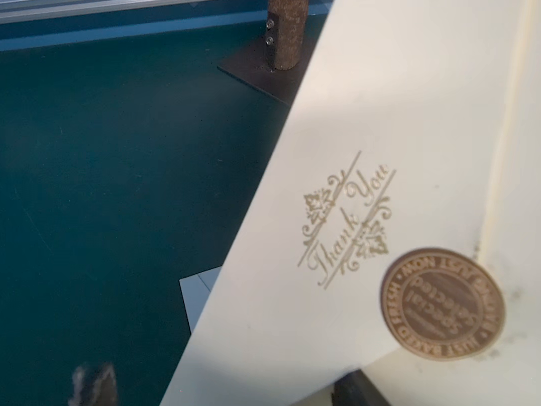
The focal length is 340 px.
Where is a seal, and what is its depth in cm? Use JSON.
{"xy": [442, 305], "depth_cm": 7.2}
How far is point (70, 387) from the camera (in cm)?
27.3
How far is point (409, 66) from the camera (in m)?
0.071
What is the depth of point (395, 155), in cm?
7.4
